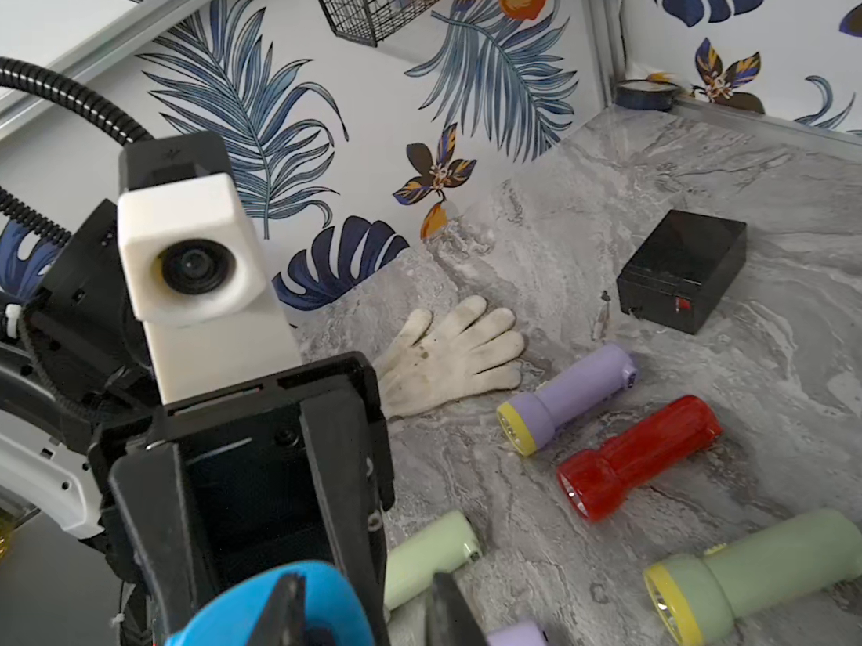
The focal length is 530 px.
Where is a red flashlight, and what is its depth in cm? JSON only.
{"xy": [600, 474], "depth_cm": 39.5}
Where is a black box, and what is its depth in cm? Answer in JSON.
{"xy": [684, 265], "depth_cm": 47.4}
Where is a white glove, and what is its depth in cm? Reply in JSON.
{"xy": [443, 366], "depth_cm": 57.3}
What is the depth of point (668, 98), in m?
0.728
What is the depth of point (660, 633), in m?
0.345
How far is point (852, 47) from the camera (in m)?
0.534
